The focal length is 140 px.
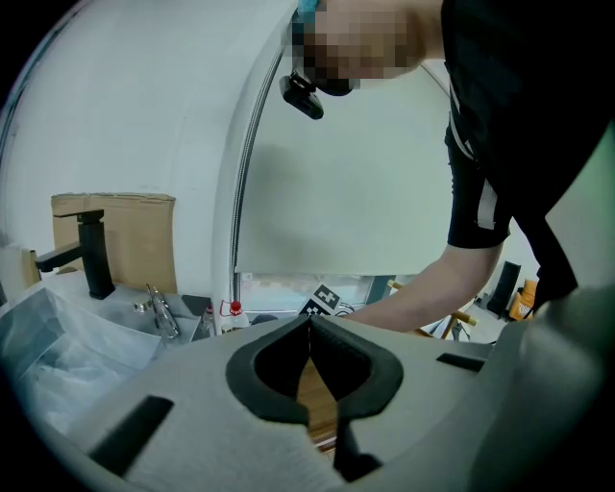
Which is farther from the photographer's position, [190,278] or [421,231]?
[421,231]

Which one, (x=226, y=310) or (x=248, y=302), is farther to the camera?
(x=248, y=302)

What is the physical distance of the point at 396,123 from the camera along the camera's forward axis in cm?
58.8

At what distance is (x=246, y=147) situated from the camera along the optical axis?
432 mm

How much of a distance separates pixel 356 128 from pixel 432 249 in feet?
3.16

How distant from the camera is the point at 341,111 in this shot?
0.50m

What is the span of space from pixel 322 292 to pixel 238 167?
0.47 metres

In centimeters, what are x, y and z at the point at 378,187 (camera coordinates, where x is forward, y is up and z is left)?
(62.6, 26.7, -33.1)

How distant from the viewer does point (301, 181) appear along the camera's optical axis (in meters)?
0.52

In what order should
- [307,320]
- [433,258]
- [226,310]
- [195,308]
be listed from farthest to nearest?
[433,258]
[226,310]
[195,308]
[307,320]

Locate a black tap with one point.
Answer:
(92,253)

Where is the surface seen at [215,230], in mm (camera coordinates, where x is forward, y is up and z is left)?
(294, 31, 209)

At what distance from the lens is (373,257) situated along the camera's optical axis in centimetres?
69.8

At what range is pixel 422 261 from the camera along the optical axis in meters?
0.86

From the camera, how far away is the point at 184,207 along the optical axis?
241 mm

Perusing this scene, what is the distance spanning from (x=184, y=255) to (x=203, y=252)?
1.75 inches

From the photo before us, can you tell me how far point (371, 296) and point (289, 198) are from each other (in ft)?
2.93

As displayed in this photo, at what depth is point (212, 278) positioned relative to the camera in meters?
0.30
